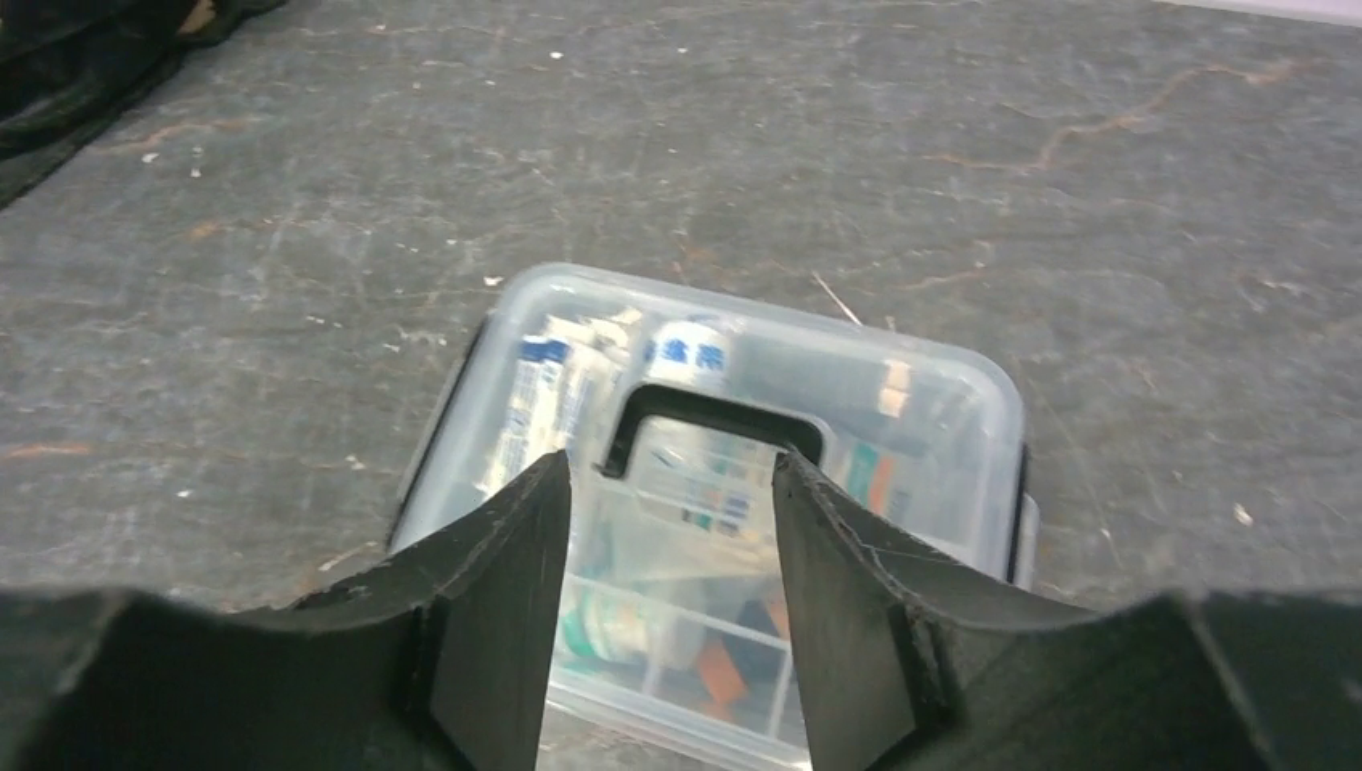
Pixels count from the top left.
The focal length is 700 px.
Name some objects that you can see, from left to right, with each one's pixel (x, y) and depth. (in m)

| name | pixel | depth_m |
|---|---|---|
| white plastic bottle | [595, 624] | 0.248 |
| clear plastic box | [673, 408] | 0.268 |
| white plastic bottle | [713, 482] | 0.257 |

